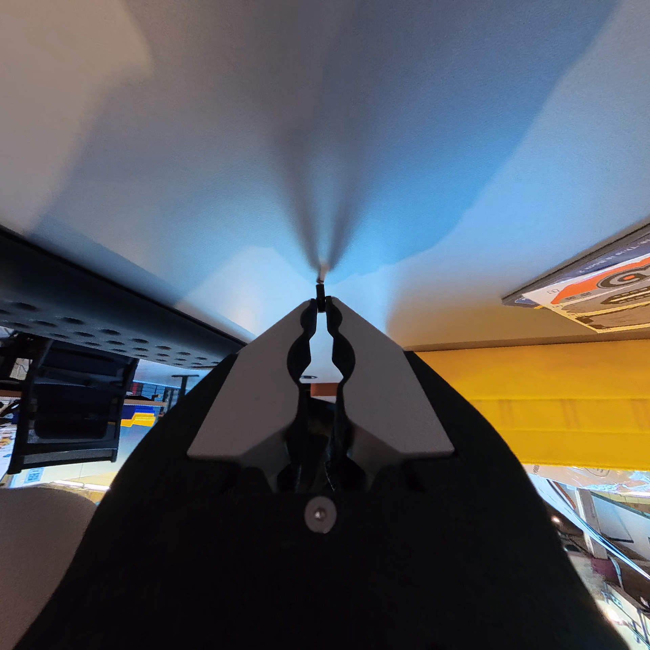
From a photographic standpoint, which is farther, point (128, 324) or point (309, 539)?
point (128, 324)

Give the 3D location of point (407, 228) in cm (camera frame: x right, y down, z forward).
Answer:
(3.3, -3.9, 11.0)

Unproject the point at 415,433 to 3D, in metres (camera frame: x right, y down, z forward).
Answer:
(0.023, 0.027, 0.069)

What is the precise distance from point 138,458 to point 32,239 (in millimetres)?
126

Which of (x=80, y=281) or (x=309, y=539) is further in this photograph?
(x=80, y=281)

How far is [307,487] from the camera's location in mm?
803

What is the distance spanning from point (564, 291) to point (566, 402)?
0.14 m

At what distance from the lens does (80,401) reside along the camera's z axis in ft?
4.75

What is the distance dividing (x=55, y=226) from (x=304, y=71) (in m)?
0.12

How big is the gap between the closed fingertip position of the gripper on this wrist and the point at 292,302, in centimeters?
3.5

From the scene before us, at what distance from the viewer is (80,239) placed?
121mm

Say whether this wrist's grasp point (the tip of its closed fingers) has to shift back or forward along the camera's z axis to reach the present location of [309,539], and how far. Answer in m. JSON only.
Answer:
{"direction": "back", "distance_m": 0.106}

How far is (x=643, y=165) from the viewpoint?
0.08 meters

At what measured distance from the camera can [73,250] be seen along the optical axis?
12.9cm

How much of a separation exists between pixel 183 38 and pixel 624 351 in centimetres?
34.8

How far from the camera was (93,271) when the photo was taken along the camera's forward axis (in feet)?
0.48

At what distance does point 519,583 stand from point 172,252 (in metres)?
0.15

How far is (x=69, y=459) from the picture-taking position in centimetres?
133.0

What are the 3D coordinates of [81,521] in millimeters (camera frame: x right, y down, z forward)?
(-139, 112, 155)

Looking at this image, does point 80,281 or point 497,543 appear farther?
point 80,281

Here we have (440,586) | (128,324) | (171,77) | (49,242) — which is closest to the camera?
(440,586)

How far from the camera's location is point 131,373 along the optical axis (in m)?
1.69

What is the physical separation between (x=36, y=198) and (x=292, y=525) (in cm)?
13.8

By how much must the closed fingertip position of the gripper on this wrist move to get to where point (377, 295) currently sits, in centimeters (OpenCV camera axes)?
(3.4, -0.5, 1.5)

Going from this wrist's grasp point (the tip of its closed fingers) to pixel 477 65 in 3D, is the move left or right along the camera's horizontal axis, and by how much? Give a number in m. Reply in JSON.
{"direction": "right", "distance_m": 0.035}

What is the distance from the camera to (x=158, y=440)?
67 mm

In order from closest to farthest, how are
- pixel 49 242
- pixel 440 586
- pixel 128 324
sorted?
pixel 440 586, pixel 49 242, pixel 128 324
